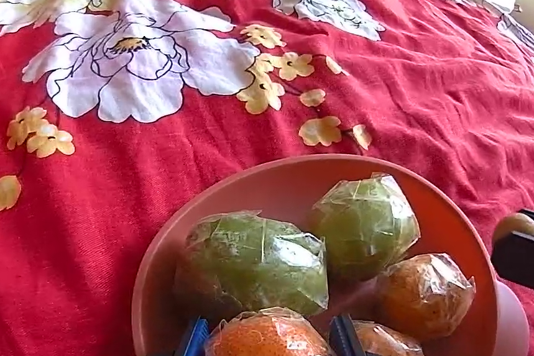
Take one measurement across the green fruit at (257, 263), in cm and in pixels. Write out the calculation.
Real span: about 4.9 cm
Edge pixels: (177, 268), (324, 260)
Apparent span = sqrt((324 - 177)^2 + (268 - 260)^2) = 147 px
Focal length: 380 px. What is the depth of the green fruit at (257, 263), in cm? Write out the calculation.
Depth = focal length * real span / apparent span = 380 * 4.9 / 147 = 12.7 cm
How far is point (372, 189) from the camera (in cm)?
14.7
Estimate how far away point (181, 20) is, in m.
0.24
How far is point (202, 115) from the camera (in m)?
0.19
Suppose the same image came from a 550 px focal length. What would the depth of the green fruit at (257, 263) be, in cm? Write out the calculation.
Depth = focal length * real span / apparent span = 550 * 4.9 / 147 = 18.3 cm
